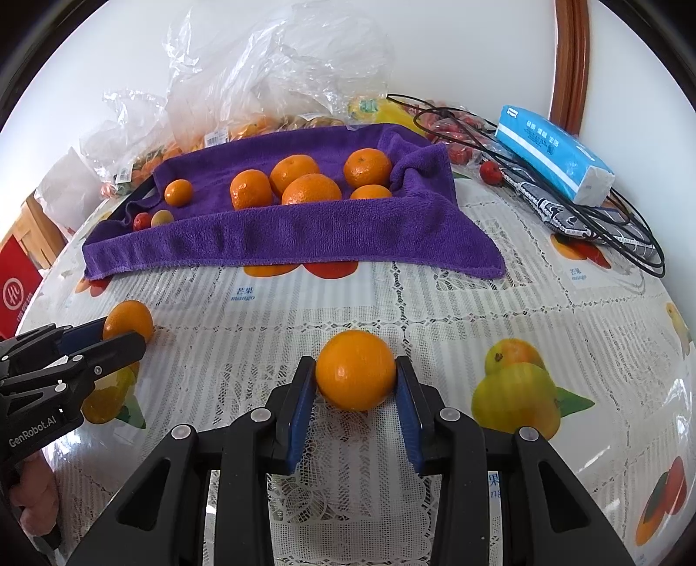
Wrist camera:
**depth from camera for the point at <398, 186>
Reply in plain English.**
Roughly 20.3 cm.

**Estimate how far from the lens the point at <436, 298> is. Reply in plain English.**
Looks like 15.1 cm.

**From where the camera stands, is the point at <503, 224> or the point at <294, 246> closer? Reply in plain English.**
The point at <294, 246> is closest.

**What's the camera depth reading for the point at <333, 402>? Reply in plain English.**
I'd say 10.0 cm.

